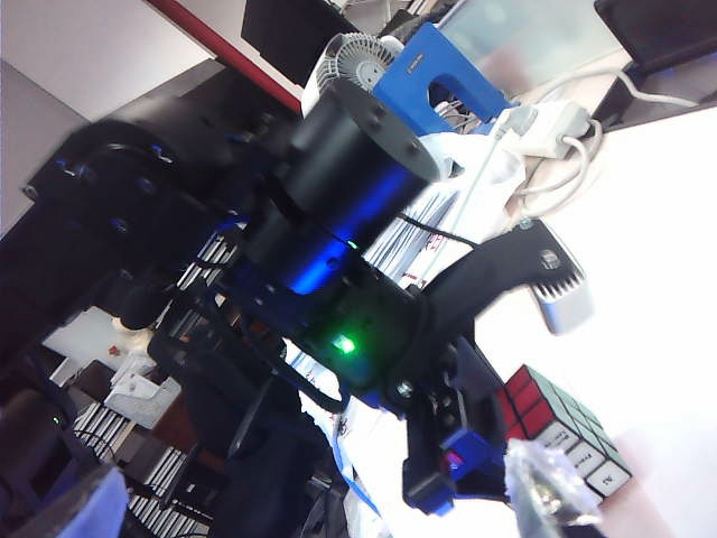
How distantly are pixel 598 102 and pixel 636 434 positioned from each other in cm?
42.9

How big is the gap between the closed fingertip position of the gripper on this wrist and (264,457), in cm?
173.9

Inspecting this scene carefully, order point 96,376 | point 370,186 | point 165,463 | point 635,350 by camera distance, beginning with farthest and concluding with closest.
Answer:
point 96,376, point 165,463, point 635,350, point 370,186

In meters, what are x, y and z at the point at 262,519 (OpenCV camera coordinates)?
(-0.301, 0.741, 1.506)

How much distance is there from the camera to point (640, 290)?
373mm

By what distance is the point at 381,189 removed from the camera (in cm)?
20.2

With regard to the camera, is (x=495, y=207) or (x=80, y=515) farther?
(x=495, y=207)

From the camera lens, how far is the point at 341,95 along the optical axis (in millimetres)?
199

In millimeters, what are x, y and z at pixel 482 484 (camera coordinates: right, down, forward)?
(56, 103, 244)

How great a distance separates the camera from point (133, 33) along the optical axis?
293.7 cm

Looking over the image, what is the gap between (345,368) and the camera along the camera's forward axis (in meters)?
0.24

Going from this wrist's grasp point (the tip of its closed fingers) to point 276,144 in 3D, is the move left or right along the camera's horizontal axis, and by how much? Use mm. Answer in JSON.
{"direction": "left", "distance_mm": 27}

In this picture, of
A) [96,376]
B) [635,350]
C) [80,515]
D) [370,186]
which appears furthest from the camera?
[96,376]

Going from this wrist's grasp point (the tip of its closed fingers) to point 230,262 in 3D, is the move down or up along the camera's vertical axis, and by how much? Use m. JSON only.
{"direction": "up", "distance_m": 0.039}

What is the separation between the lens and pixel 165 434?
9.249 feet

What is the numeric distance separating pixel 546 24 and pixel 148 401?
2.84m

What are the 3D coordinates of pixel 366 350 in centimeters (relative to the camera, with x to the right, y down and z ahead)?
(0.1, 3.9, 23.7)

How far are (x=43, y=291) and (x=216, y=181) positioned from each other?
0.10 meters

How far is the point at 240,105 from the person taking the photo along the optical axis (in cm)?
128.6

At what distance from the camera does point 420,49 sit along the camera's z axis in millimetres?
805

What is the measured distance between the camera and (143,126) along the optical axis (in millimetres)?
203

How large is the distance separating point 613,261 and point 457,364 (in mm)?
240

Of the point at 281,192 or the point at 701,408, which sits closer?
the point at 281,192

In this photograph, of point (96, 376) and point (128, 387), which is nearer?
point (128, 387)

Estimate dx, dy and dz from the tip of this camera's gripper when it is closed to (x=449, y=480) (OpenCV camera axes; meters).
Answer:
(0.042, 0.046, 0.105)

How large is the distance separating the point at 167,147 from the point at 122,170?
0.02 metres

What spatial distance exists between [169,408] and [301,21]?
2201mm
